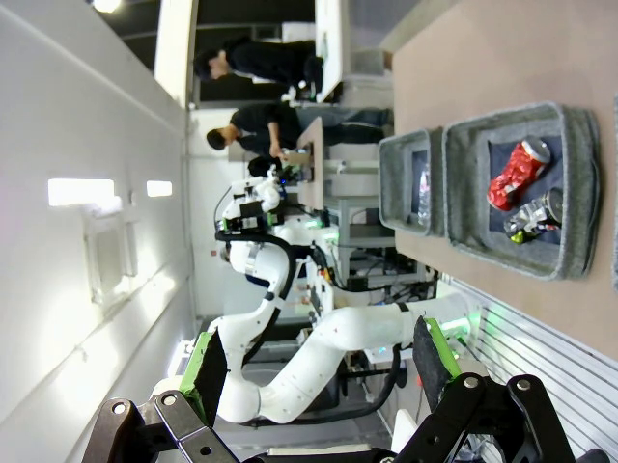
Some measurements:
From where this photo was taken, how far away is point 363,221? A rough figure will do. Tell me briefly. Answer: Approximately 2.7 m.
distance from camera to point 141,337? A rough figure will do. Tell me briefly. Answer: Approximately 3.1 m.
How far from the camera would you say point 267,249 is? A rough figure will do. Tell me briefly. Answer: Approximately 0.9 m.
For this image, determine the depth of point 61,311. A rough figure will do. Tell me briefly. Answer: Estimated at 1.8 m.
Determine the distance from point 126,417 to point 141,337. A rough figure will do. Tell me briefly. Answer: approx 3.6 m
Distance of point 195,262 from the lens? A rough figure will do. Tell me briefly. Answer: Roughly 5.6 m from the viewpoint.
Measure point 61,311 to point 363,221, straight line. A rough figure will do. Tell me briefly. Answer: Just about 2.3 m.
